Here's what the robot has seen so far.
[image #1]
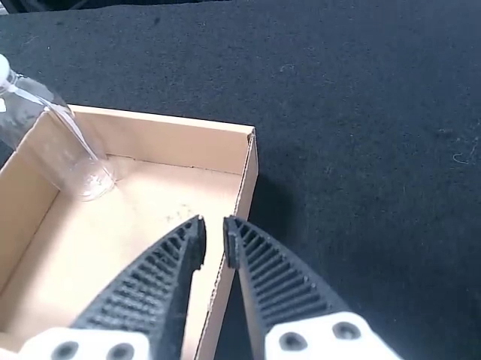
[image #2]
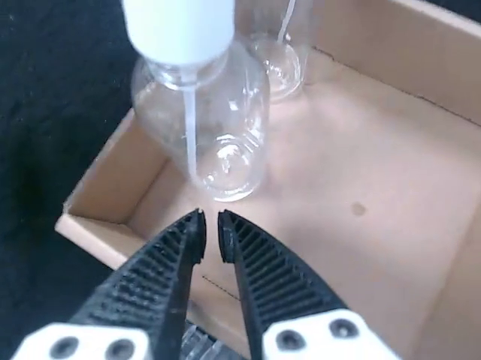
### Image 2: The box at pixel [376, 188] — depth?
172 mm

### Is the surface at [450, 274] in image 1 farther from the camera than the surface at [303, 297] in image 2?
yes

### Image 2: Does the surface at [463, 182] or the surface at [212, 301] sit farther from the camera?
the surface at [463, 182]

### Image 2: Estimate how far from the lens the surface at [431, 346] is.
150 mm

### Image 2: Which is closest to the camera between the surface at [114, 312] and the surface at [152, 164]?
the surface at [114, 312]

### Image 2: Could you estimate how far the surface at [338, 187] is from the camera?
173 mm

